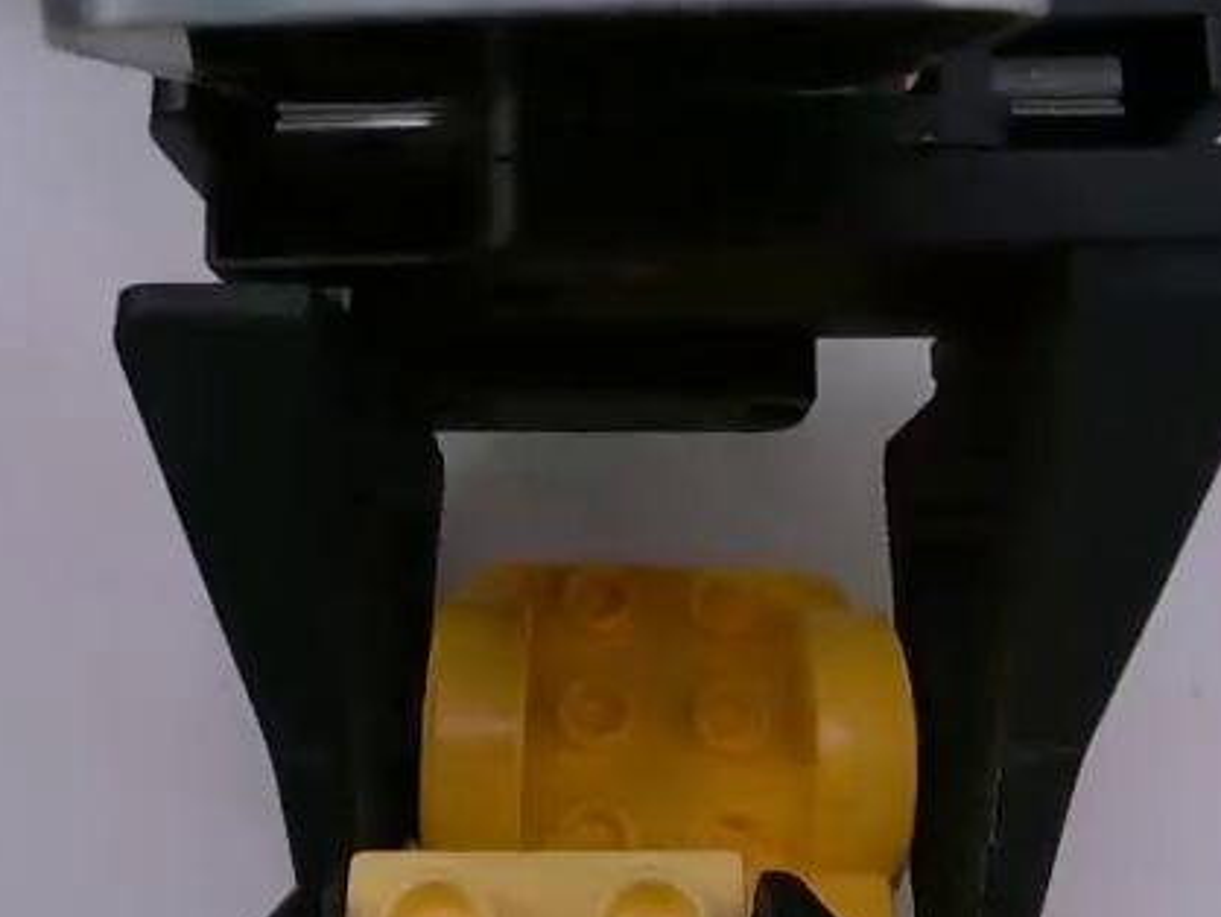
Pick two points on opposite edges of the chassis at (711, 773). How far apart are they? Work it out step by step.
Real span ≈ 5.4 cm
Edge pixels: (425, 761), (916, 783)
Apparent span = √((916 − 425)² + (783 − 761)²) = 491 px
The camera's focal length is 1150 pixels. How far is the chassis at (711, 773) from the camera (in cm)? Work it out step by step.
Depth = focal length × real span / apparent span = 1150 × 5.4 / 491 = 12.6 cm
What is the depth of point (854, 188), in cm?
9.8
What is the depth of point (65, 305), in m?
0.208
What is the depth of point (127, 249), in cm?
21.7
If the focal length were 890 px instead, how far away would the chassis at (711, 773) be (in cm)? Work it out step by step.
Depth = focal length × real span / apparent span = 890 × 5.4 / 491 = 9.8 cm
